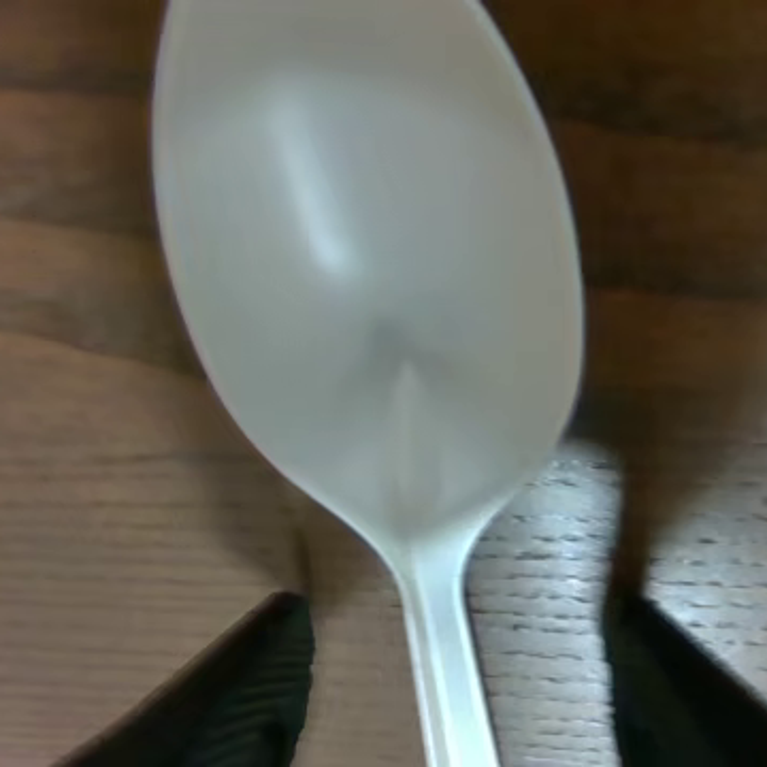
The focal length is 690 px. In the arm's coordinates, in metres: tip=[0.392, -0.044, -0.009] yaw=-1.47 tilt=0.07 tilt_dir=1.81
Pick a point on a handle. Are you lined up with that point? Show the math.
Handle: pixel (452, 702)
Going straight down, the gripper lands at: (443, 627)
Offset right in the image ≈ 0.001 m
Offset up in the image ≈ -0.016 m
Image right, in the arm's axes = (cos(yaw), sin(yaw)) = (cos(-1.47), sin(-1.47)) = (0.101, -0.995)
Image up, in the arm's axes = (-sin(yaw), cos(yaw)) = (0.995, 0.101)
Move = offset right × image right + offset up × image up = 0.001 × (0.101, -0.995) + (-0.016) × (0.995, 0.101) = (-0.016, -0.003) m
New position = tip + move = (0.392, -0.044) + (-0.016, -0.003) = (0.376, -0.047) m
Length of the move = √((-0.016)² + (-0.003)²) = 0.016 m
Lined up (within 0.02 m)? 0.016 < 0.02, so yes
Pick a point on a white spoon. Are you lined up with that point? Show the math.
White spoon: pixel (363, 203)
Going straight down, the gripper lands at: (443, 627)
Offset right in the image ≈ -0.008 m
Offset up in the image ≈ 0.058 m
Image right, in the arm's axes = (cos(yaw), sin(yaw)) = (cos(-1.47), sin(-1.47)) = (0.101, -0.995)
Image up, in the arm's axes = (-sin(yaw), cos(yaw)) = (0.995, 0.101)
Move = offset right × image right + offset up × image up = -0.008 × (0.101, -0.995) + 0.058 × (0.995, 0.101) = (0.057, 0.014) m
New position = tip + move = (0.392, -0.044) + (0.057, 0.014) = (0.449, -0.030) m
Length of the move = √(0.057² + 0.014²) = 0.059 m
Lined up (within 0.02 m)? 0.059 ≥ 0.02, so no
